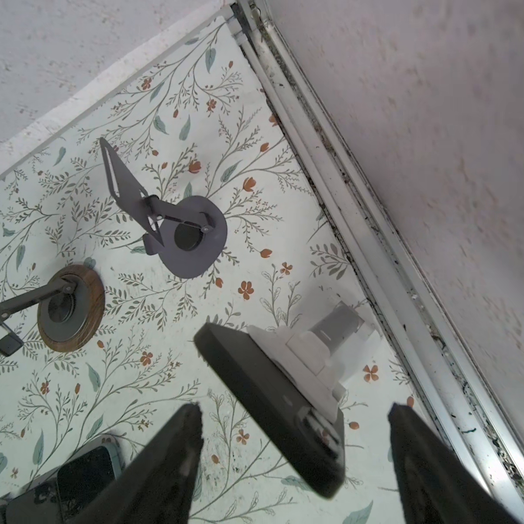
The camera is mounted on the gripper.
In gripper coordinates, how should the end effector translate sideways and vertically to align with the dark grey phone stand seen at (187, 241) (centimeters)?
11.3 centimeters to the left and 4.3 centimeters down
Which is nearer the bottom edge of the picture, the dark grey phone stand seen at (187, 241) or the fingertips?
the fingertips
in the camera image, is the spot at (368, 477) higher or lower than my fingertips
lower
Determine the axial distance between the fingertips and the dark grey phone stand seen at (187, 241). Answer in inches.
about 8.9 inches
